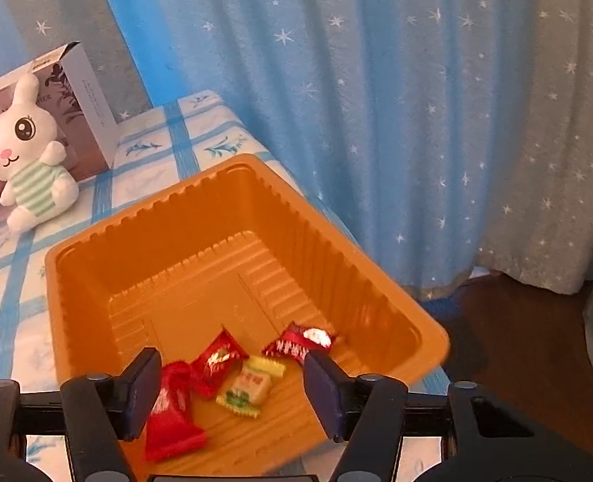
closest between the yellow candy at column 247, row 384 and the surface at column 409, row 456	the surface at column 409, row 456
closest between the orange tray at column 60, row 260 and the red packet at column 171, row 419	the red packet
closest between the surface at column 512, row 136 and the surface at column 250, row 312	the surface at column 250, row 312
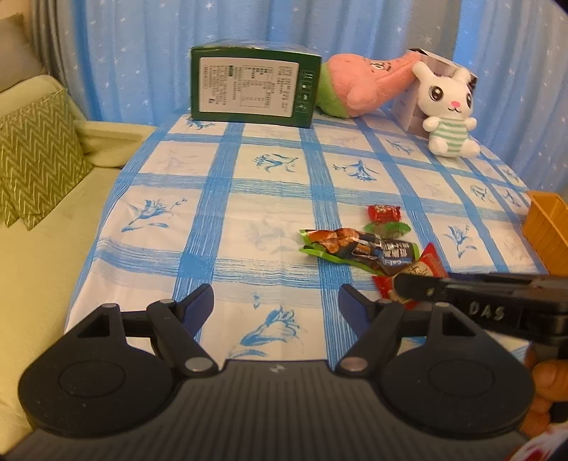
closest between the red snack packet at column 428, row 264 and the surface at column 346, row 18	the red snack packet at column 428, row 264
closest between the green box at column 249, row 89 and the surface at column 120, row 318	the surface at column 120, row 318
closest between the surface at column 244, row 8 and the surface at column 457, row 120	the surface at column 457, row 120
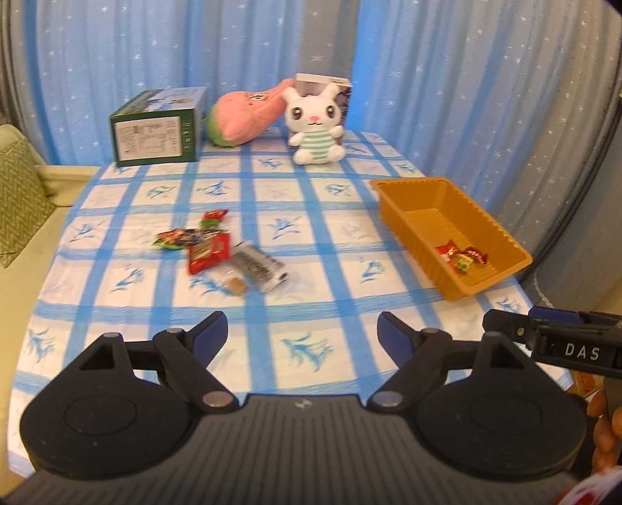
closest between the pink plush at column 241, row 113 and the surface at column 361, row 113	the pink plush at column 241, row 113
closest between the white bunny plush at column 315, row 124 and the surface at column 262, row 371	the surface at column 262, row 371
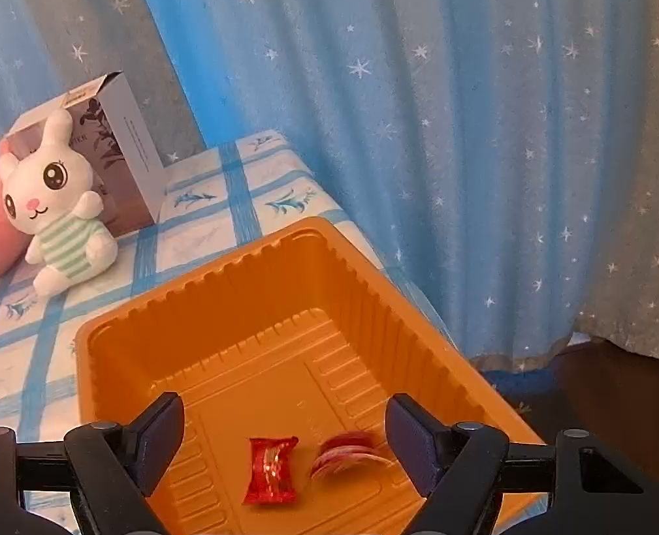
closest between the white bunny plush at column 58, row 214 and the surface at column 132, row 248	the white bunny plush at column 58, row 214
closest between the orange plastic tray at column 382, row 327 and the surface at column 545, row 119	the orange plastic tray at column 382, row 327
